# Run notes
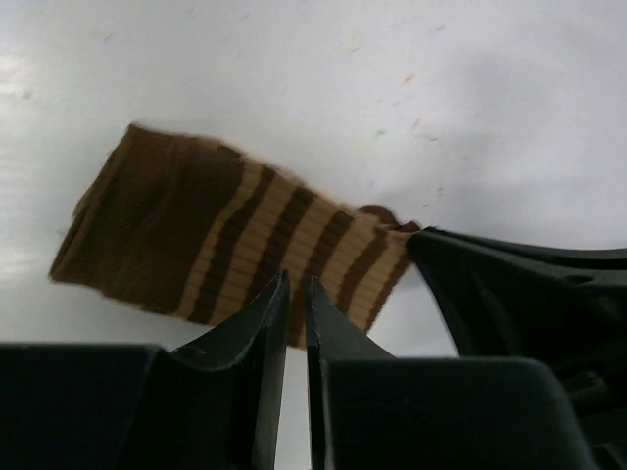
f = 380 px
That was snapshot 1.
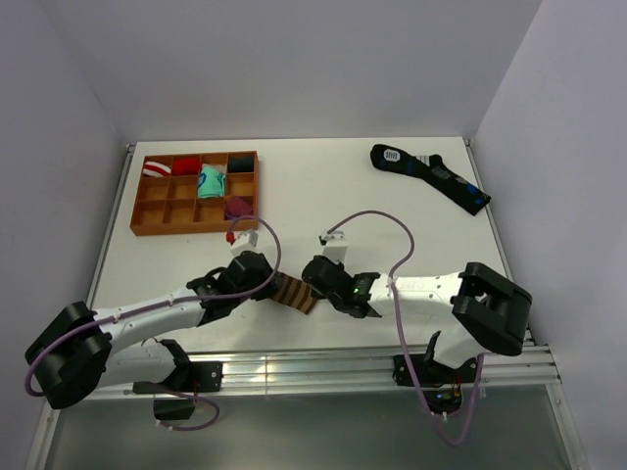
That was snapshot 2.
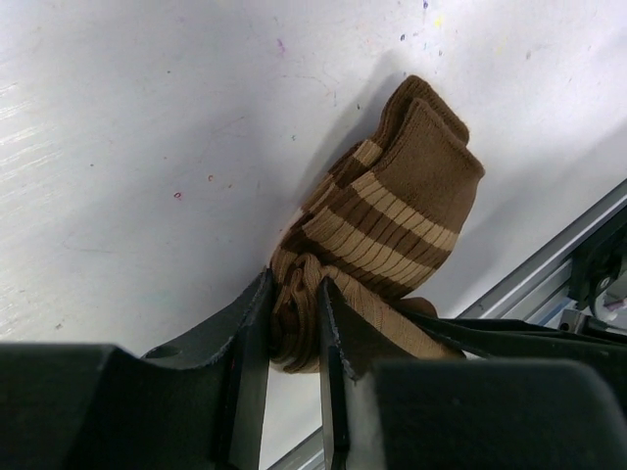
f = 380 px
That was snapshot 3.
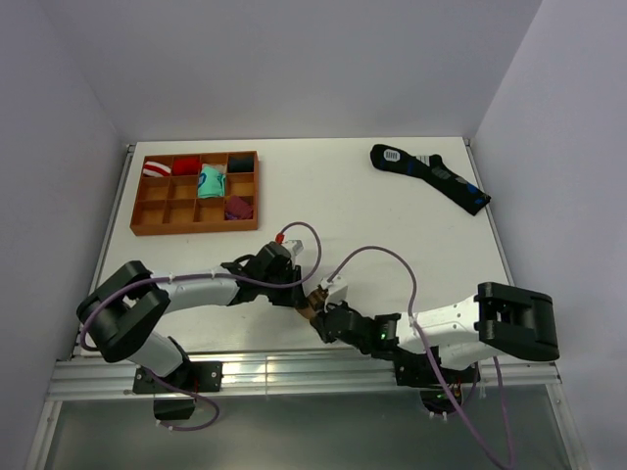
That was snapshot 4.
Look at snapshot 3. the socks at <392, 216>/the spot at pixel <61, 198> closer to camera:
the spot at pixel <61, 198>
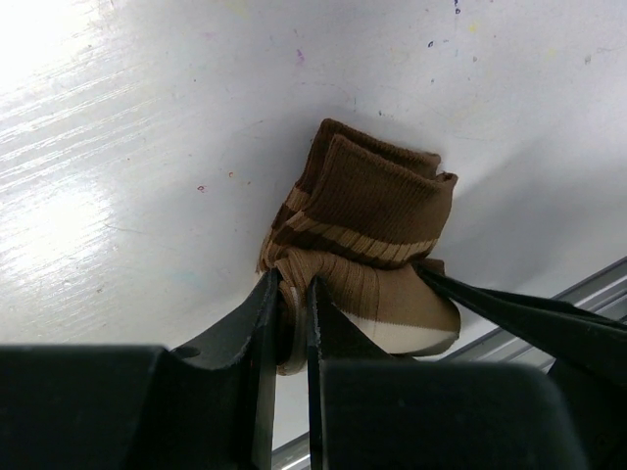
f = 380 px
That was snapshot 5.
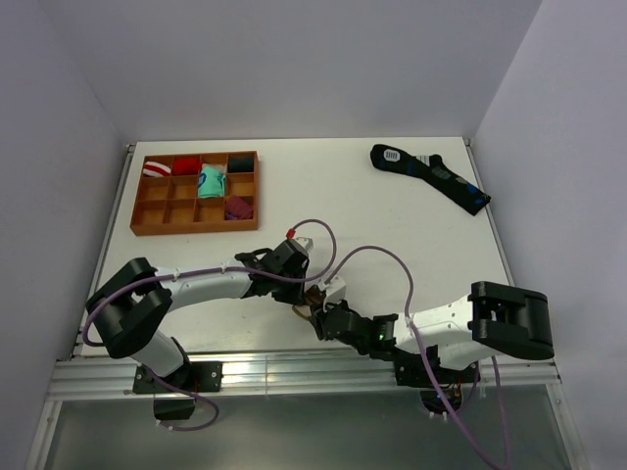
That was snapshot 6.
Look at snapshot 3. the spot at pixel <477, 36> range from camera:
16.3 centimeters
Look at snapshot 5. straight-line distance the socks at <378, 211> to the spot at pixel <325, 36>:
6.5 centimeters
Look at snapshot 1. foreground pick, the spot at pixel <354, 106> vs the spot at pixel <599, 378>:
the spot at pixel <599, 378>
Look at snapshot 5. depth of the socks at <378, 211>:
14.8 centimeters
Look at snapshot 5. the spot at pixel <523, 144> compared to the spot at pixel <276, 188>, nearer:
the spot at pixel <276, 188>
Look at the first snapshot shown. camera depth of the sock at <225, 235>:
16.7 centimeters
